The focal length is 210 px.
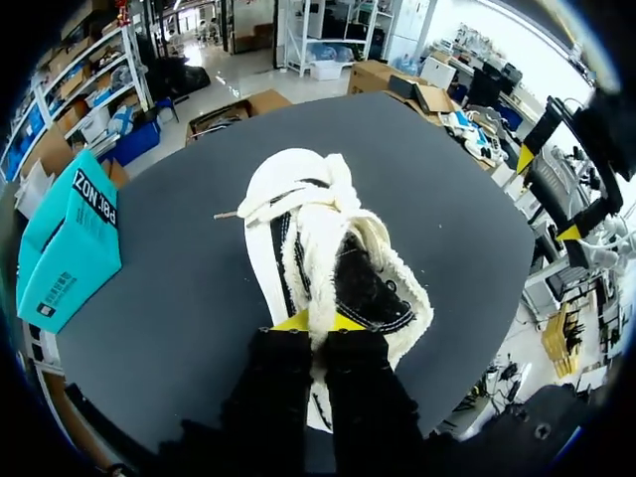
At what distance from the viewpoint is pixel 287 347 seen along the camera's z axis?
75 mm

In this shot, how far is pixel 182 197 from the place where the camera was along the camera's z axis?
1.007 feet

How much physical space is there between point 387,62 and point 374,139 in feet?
12.274

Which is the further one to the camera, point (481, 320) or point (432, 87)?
point (432, 87)

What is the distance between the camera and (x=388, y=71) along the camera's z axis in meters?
1.250

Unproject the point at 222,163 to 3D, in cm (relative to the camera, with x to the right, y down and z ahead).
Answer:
(-18.4, -13.1, 34.9)

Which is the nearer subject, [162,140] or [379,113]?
[379,113]

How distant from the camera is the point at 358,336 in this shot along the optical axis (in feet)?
0.266

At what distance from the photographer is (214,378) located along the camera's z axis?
186 mm

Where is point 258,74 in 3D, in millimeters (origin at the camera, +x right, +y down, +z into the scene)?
(-900, -2344, 2340)

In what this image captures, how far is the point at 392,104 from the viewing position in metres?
0.532

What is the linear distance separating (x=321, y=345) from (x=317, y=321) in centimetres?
1.2

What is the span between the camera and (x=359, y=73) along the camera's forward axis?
132.4 centimetres

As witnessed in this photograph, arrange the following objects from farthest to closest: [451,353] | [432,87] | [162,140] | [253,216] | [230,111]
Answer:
[162,140]
[230,111]
[432,87]
[451,353]
[253,216]

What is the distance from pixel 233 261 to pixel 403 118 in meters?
0.553

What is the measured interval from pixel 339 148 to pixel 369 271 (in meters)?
0.319

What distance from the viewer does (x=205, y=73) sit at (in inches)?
81.63

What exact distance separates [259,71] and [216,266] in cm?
338.5

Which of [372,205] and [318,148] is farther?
[318,148]

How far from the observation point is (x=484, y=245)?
12.14 inches

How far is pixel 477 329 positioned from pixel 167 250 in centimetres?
49.5

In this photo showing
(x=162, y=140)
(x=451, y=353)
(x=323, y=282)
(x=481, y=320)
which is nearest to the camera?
(x=323, y=282)

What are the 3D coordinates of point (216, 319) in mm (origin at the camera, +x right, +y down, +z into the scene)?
(-130, 108, 223)
